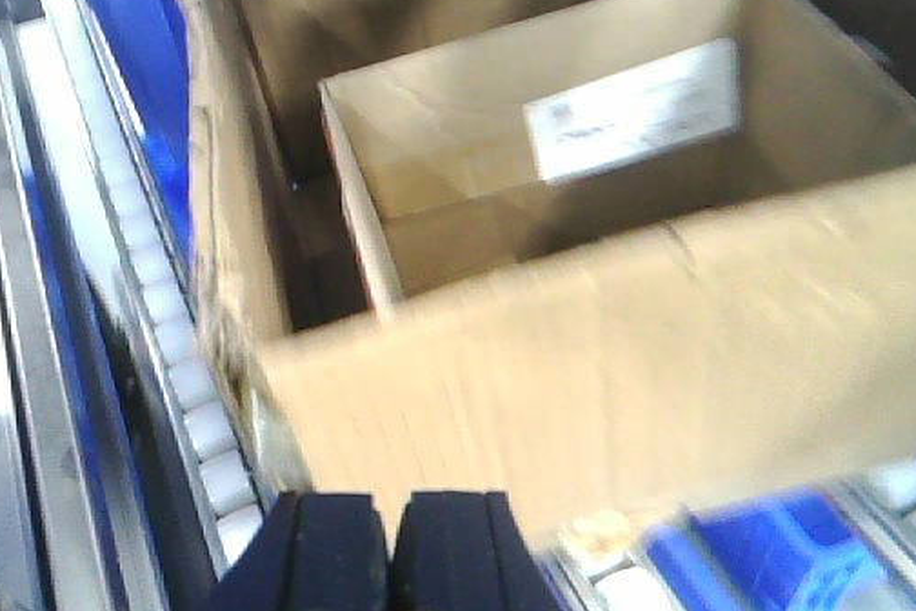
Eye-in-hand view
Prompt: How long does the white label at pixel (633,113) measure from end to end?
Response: 4 inches

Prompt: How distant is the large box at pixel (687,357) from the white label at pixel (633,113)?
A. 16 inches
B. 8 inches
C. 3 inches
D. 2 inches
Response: B.

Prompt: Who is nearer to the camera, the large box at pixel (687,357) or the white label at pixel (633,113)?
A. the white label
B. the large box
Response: B.

